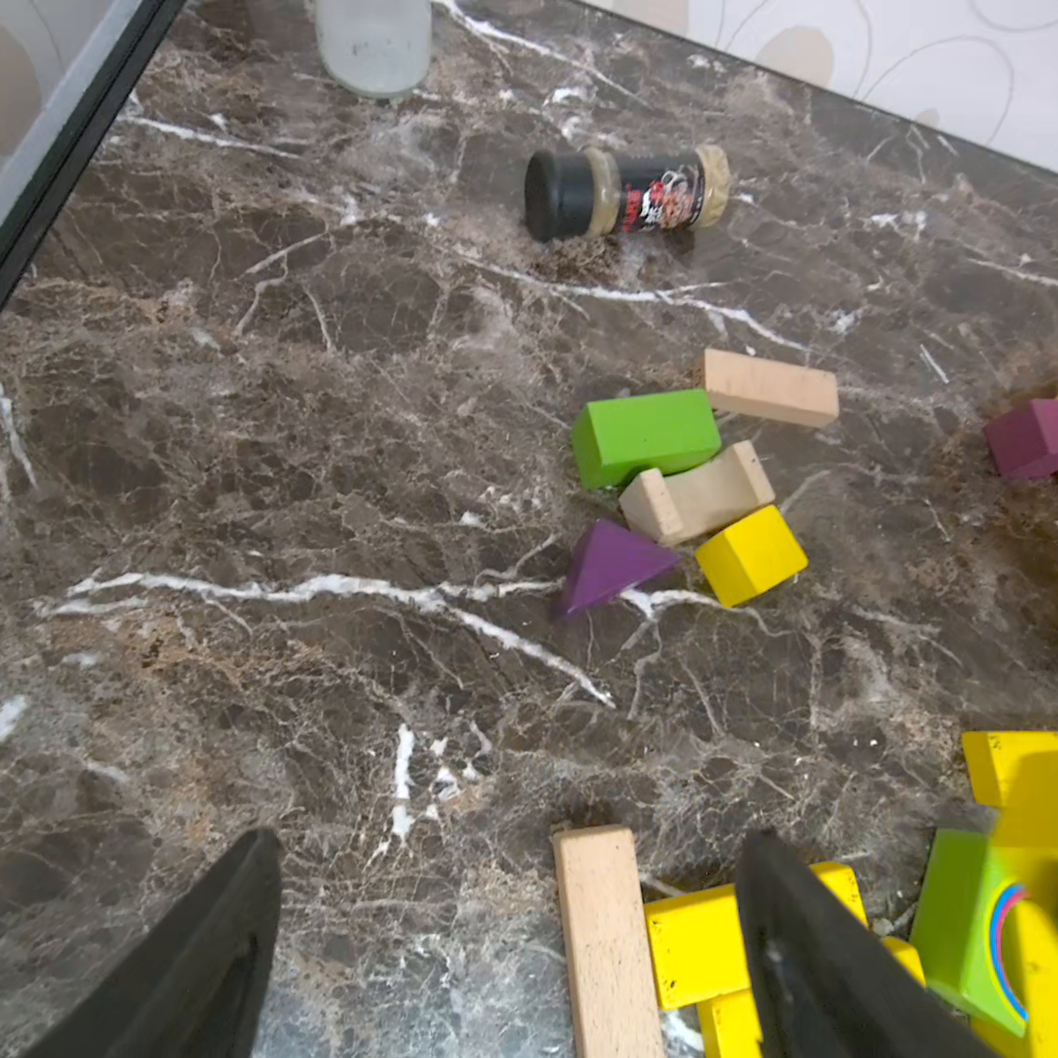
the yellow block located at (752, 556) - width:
4.1 cm
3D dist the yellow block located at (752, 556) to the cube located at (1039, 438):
19.0 cm
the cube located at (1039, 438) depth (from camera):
31.3 cm
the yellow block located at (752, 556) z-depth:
26.0 cm
